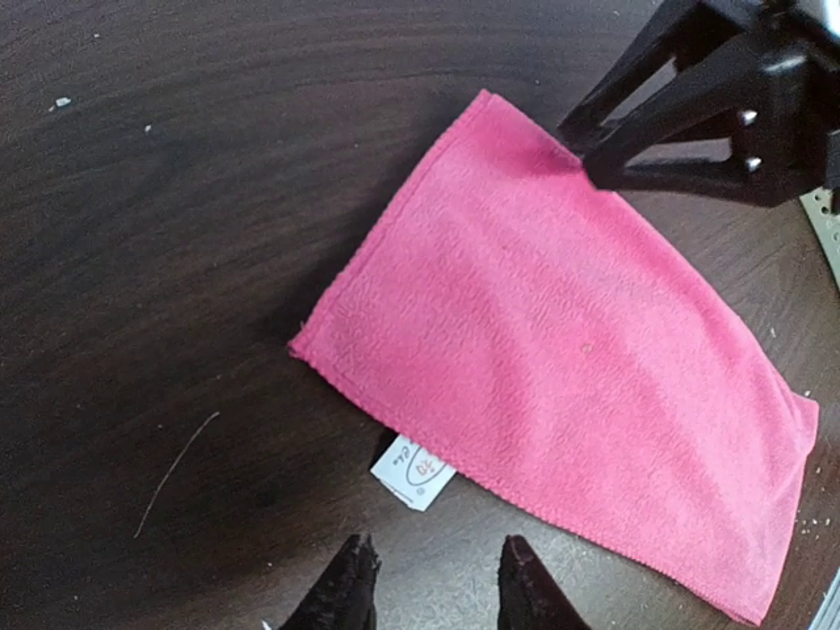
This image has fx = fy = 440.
Operator: What's the horizontal direction, as seen in this image, that the pink towel located at 512,320 should be moved to line up with the gripper?
Robot: Left
Operator: What 3D move in camera directions (left/right, up/down, forward/back) takes the small white label located at 410,471 to the position of the pink towel located at 512,320?
Robot: 1.5 inches to the right; 2.1 inches up; 0.7 inches forward
